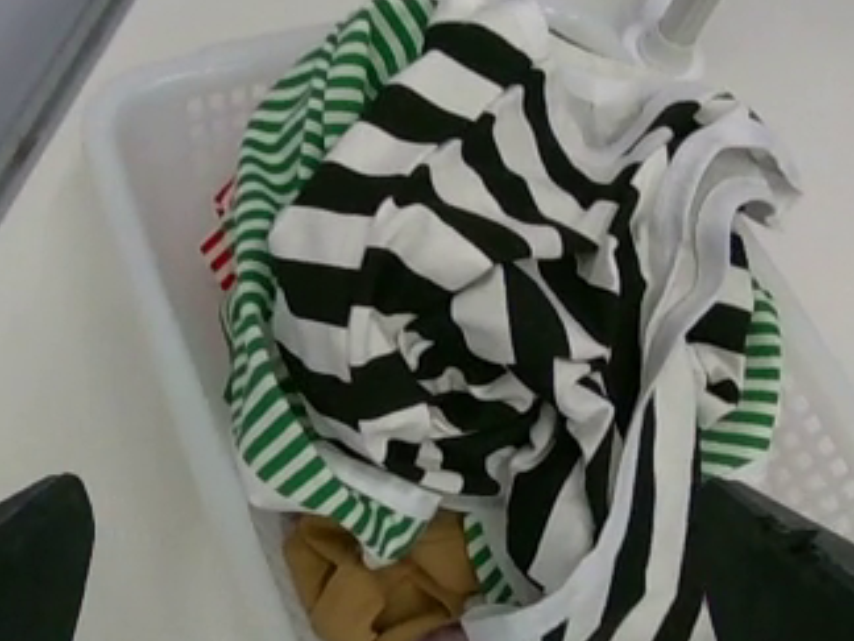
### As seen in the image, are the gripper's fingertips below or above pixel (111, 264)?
below

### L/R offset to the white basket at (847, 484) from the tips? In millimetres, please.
177 to the right

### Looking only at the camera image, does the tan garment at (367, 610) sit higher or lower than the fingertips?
lower

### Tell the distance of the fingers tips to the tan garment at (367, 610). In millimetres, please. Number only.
255

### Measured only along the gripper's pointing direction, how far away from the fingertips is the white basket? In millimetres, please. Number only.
153

